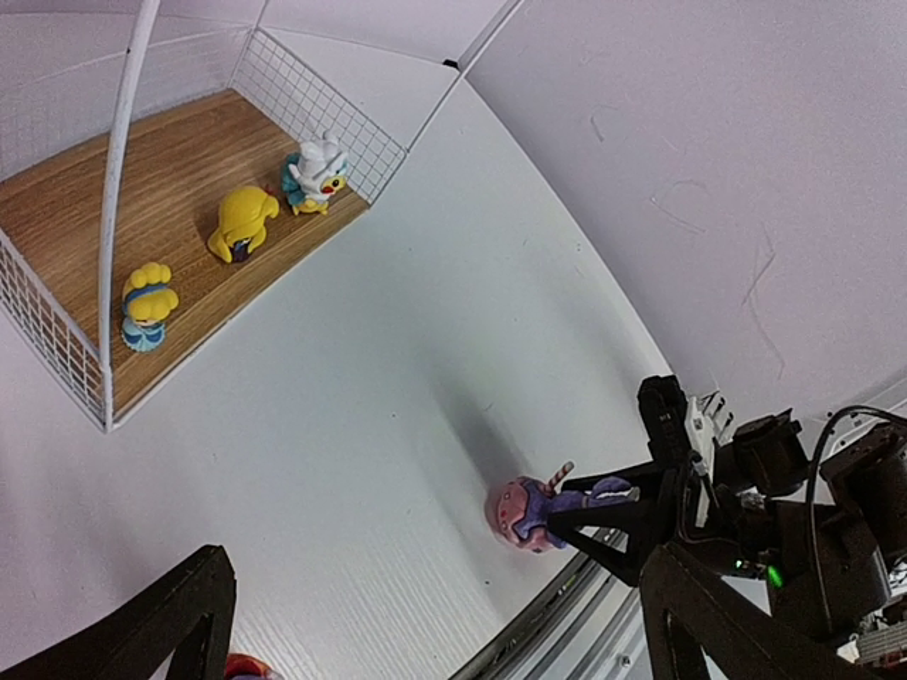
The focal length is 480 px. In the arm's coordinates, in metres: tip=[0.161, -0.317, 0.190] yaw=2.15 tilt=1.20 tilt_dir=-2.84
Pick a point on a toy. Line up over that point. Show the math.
Toy: at (247, 206)
Spot straight below the gripper: (234, 609)
Error right in the picture: about -0.062 m (measured parallel to the ground, though from here the point appears right of the landing spot)
Error up in the picture: about 0.217 m
Picture right, in the arm's axes = (cos(yaw), sin(yaw)) = (cos(2.15), sin(2.15)) = (-0.547, 0.837)
Picture up, in the arm's axes = (-sin(yaw), cos(yaw)) = (-0.837, -0.547)
Move = error right * picture right + error up * picture up = -0.062 * (-0.547, 0.837) + 0.217 * (-0.837, -0.547) = (-0.148, -0.171) m
Goal = tip + move = (0.161, -0.317) + (-0.148, -0.171) = (0.013, -0.488) m
Distance to move = sqrt((-0.148)^2 + (-0.171)^2) = 0.226 m
Lined up to begin with (within 0.02 m)? 0.226 >= 0.02, so no
